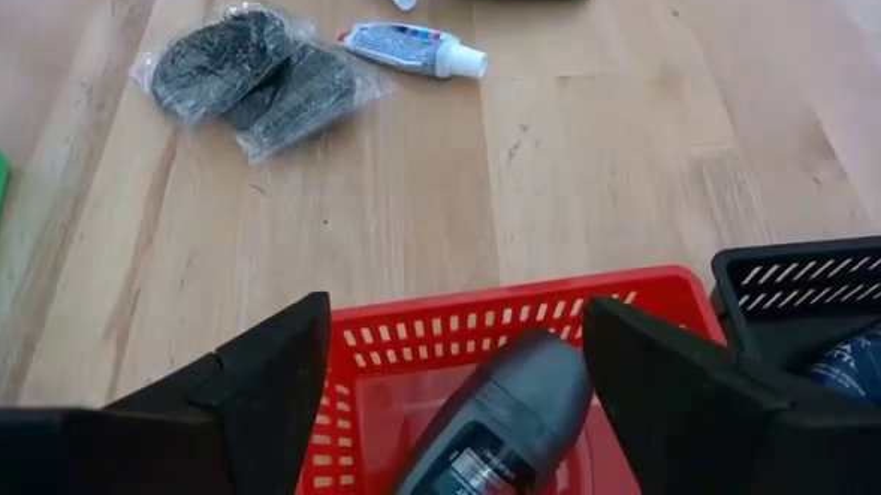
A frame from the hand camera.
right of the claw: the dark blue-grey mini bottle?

Yep

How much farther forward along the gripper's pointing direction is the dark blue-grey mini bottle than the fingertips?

36 mm

